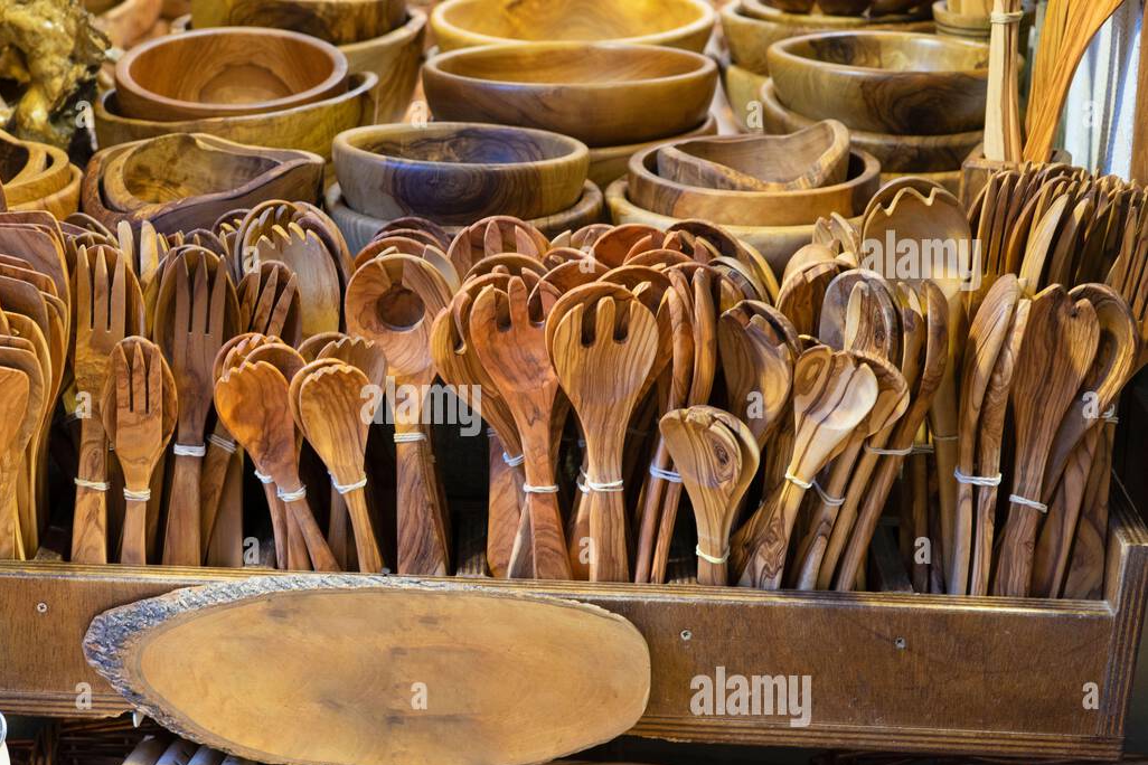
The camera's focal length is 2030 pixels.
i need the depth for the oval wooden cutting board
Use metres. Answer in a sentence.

It's 1.47 meters away.

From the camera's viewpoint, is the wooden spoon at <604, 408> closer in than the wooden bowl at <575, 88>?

Yes

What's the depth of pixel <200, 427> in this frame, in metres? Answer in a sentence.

I'd estimate 1.49 meters.

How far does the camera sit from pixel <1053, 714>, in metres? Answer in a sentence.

The camera is 1.45 meters from pixel <1053, 714>.

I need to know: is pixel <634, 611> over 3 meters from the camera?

No

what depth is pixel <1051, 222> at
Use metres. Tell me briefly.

About 1.46 meters from the camera.

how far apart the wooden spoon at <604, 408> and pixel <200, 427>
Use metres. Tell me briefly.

About 0.30 meters.

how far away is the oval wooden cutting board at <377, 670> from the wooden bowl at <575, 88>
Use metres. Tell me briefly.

Straight line: 0.67 meters.

